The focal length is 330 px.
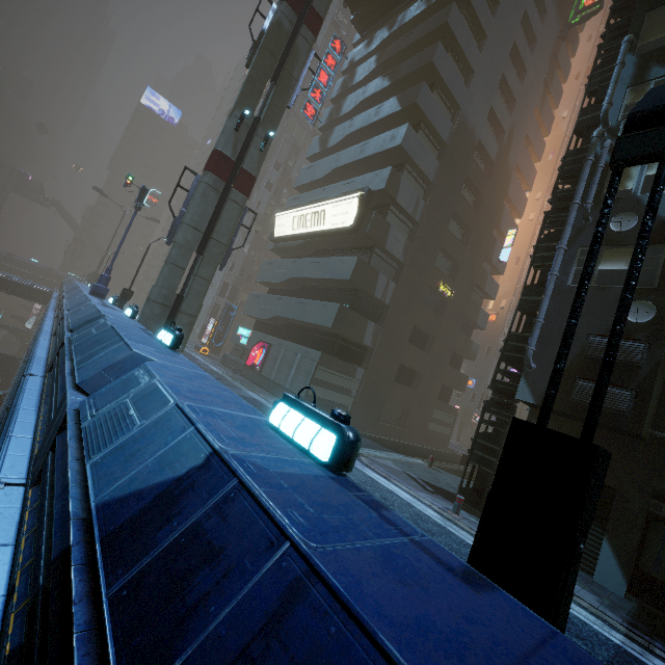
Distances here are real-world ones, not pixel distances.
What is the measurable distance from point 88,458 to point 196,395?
1194 mm

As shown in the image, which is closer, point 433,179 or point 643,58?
point 643,58

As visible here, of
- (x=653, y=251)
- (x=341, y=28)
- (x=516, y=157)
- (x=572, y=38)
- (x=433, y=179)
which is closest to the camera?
(x=653, y=251)

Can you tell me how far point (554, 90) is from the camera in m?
31.7

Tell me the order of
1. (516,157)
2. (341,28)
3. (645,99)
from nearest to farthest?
(645,99), (516,157), (341,28)

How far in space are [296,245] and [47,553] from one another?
2403 cm

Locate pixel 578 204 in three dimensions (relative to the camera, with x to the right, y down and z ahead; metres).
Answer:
(7.80, -4.07, 10.55)

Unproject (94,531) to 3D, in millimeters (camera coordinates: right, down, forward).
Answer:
(-1637, 1366, 2283)

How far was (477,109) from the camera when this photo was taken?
24531mm

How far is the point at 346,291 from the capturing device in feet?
69.9

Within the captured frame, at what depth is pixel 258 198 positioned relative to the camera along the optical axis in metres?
43.0

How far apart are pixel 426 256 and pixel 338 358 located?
33.0 ft

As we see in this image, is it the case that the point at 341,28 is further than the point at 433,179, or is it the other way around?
the point at 341,28

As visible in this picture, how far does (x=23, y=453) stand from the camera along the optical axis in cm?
541

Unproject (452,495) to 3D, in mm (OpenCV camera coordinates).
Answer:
(4534, 6144, 12562)

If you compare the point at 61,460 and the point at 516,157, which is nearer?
the point at 61,460

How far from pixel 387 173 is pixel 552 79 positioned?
24.8 m

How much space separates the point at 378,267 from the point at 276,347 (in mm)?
8506

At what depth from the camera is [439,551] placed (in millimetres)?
2207

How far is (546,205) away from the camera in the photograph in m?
41.4

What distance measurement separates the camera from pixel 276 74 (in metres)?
15.6

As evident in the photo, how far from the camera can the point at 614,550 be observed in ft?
29.2

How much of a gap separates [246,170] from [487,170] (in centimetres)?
2143
